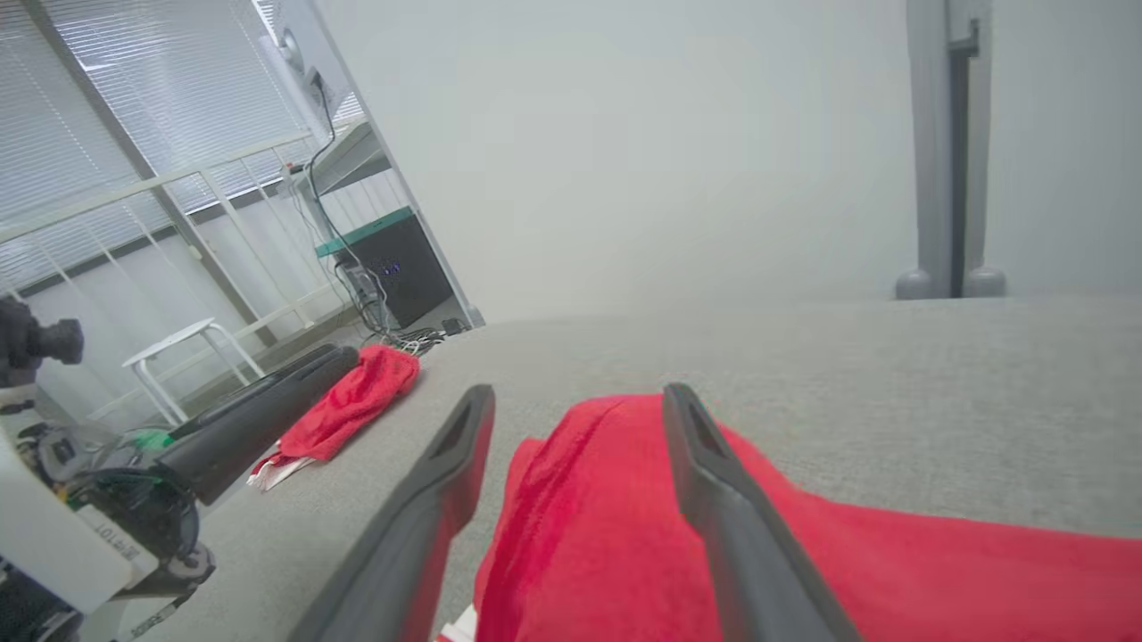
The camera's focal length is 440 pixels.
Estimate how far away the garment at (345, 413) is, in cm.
42.7
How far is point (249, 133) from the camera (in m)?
2.753
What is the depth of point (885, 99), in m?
0.474
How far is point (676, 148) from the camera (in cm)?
64.3
